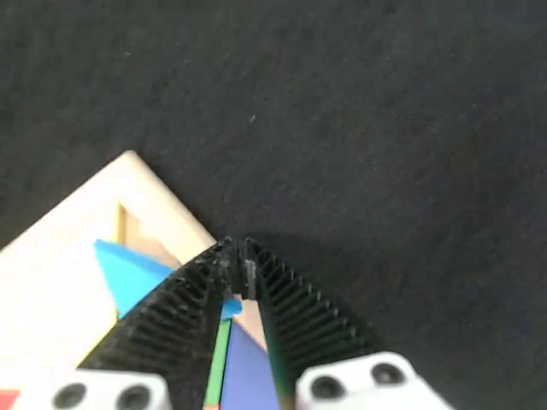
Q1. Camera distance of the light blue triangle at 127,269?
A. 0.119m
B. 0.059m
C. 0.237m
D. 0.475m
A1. A

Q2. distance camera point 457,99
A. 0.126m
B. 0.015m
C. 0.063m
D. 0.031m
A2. A

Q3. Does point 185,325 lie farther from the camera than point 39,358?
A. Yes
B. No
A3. B

